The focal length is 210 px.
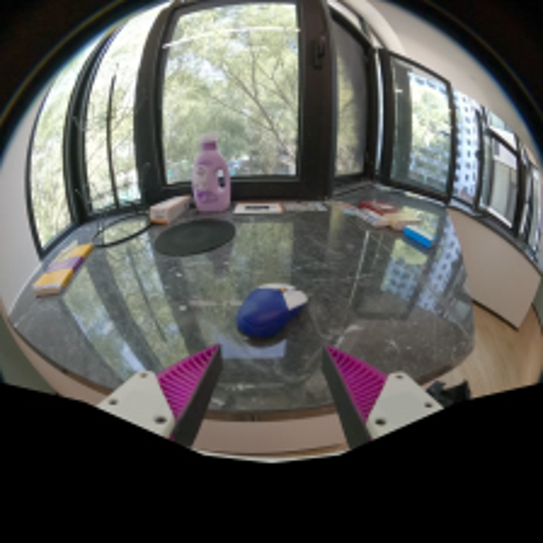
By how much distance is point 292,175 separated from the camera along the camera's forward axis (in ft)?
2.514

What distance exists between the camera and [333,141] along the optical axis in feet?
2.181

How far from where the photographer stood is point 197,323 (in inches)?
11.12

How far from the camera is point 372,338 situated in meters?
0.259

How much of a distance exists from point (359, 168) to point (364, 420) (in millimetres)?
1405

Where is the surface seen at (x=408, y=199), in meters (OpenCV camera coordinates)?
(0.811, -0.420, 1.015)

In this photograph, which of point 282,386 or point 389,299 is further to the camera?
point 389,299

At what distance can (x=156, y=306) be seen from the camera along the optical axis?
0.306 m

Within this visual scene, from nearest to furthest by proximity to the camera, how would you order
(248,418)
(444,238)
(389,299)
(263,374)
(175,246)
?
1. (248,418)
2. (263,374)
3. (389,299)
4. (175,246)
5. (444,238)

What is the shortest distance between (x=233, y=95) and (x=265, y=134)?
0.692ft

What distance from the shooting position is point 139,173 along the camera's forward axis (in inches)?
25.54

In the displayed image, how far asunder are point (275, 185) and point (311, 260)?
437 millimetres

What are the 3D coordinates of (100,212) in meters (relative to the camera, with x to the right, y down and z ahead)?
(-0.821, -0.281, 0.729)

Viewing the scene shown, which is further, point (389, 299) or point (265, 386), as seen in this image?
point (389, 299)

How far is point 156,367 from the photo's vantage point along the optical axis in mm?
215

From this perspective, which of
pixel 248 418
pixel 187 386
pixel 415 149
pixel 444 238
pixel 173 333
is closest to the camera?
pixel 187 386

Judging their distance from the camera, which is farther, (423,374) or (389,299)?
(389,299)

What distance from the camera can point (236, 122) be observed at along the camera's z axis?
0.644 metres

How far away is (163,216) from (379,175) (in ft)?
4.288

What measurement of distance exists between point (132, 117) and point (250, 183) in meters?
0.625

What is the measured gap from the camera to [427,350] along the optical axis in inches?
8.96

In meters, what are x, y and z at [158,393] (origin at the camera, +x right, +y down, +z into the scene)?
(-0.054, 0.059, 0.078)

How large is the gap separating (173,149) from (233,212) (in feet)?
1.300
